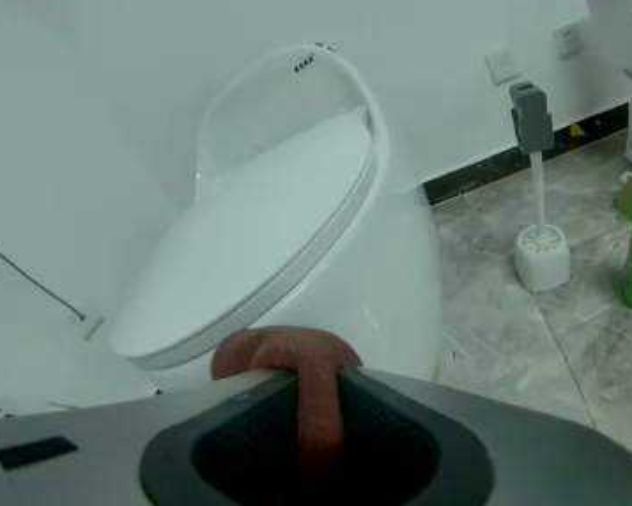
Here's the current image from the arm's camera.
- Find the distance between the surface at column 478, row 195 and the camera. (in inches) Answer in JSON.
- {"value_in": 30.6}
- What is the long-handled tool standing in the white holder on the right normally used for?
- Scrubbing the toilet bowl.
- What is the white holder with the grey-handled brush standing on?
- The grey tiled floor.
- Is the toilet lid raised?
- No, it's closed.
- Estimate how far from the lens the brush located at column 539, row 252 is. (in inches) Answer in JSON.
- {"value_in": 16.5}
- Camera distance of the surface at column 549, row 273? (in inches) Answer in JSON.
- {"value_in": 16.5}
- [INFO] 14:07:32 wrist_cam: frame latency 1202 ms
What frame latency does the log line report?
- The log line reports a frame latency of 1202 ms.
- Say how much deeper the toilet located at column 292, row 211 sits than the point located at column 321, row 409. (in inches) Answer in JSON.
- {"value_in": 4.6}
